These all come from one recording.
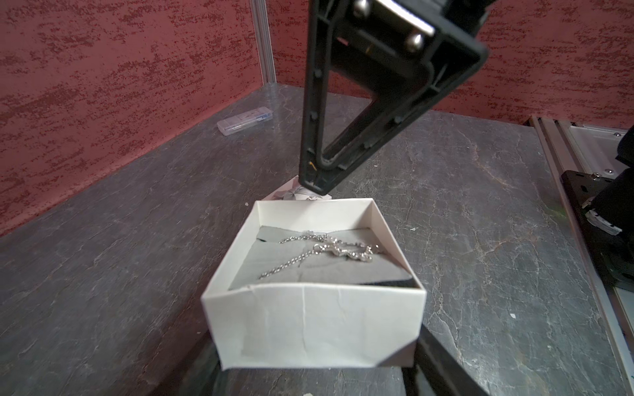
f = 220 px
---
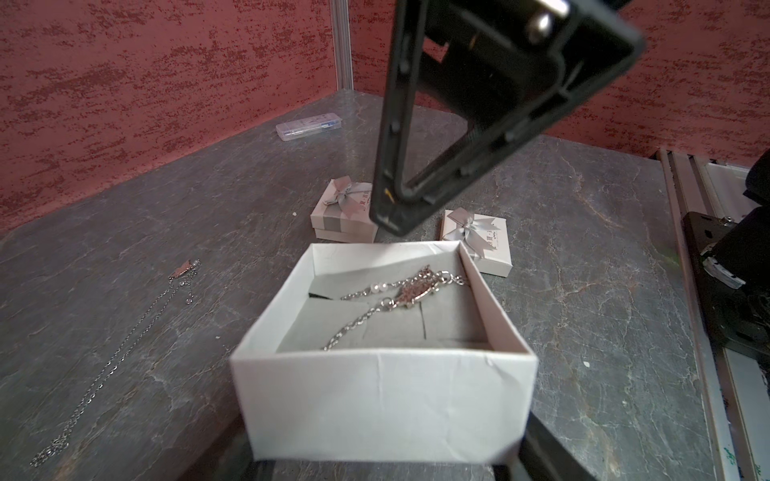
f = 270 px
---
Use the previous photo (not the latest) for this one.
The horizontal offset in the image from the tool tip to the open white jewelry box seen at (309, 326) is 2 mm to the left.
